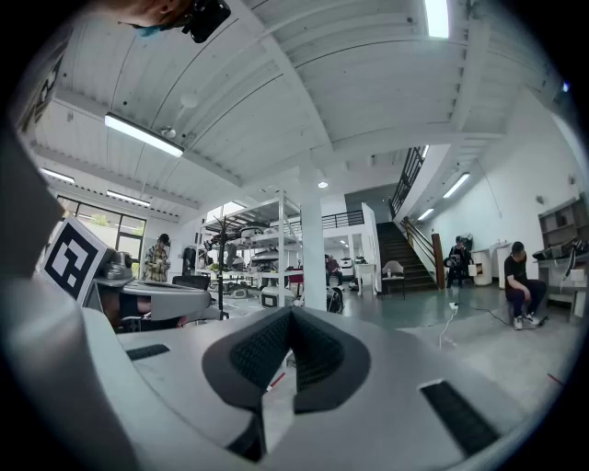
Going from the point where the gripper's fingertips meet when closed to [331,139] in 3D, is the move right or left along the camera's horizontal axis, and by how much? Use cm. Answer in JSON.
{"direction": "right", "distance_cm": 53.0}

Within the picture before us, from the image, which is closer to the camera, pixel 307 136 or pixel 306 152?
pixel 307 136

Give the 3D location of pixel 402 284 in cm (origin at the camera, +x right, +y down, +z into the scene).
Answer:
(241.9, 112.2, 255.0)

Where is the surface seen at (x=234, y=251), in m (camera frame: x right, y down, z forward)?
(-0.670, 0.189, 1.468)

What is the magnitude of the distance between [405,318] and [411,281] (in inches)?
72.60

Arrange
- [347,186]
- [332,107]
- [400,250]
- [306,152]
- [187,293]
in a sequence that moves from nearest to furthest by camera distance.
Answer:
1. [187,293]
2. [332,107]
3. [306,152]
4. [400,250]
5. [347,186]

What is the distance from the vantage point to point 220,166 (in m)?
2.089

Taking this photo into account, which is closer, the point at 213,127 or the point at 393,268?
the point at 213,127

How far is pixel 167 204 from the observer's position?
10.343 ft

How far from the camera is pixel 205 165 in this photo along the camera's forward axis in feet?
6.186

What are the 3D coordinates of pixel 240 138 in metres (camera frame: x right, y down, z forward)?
(-0.735, -1.317, 1.608)

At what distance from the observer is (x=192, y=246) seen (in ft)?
14.109

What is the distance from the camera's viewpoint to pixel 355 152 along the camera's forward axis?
1639mm

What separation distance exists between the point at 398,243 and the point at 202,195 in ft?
19.334

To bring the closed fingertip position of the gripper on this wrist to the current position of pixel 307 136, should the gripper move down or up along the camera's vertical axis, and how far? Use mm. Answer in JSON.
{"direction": "up", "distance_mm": 1390}

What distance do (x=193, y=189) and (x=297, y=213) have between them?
99.78 inches

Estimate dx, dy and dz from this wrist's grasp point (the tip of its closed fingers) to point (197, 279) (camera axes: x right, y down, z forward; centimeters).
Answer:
(-114.0, 47.5, 130.1)

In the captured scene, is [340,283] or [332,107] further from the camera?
[340,283]

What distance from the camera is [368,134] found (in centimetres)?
152.8

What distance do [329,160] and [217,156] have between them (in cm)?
172.3

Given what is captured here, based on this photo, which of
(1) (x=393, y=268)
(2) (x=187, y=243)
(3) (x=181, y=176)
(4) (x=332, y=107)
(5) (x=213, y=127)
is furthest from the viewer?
(2) (x=187, y=243)

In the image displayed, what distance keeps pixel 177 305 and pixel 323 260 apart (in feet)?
5.651

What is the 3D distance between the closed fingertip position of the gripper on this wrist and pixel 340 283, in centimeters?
424.0

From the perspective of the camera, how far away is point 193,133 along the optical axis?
1367 mm

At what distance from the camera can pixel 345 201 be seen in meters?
6.817

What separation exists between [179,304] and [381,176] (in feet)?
25.425

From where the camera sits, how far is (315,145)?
5.976 feet
